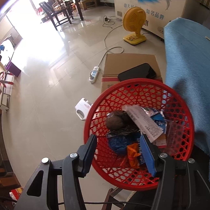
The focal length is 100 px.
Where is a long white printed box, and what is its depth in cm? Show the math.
Position in the image: (142, 122)
Endpoints: (130, 105), (158, 138)
Span in the image = sqrt((158 - 130)^2 + (138 - 105)^2) = 43 px
True span: about 10.2 cm
Depth = focal length * true span / span in the image = 100 * 10.2 / 43 = 23.7 cm
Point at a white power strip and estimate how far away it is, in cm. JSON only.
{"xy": [94, 74], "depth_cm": 79.6}
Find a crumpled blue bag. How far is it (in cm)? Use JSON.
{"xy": [118, 143], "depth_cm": 23.2}
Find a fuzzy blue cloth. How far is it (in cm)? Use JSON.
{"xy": [198, 73], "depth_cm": 15.1}
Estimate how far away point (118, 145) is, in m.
0.230
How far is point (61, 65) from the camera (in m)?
0.936
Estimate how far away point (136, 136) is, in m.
0.231
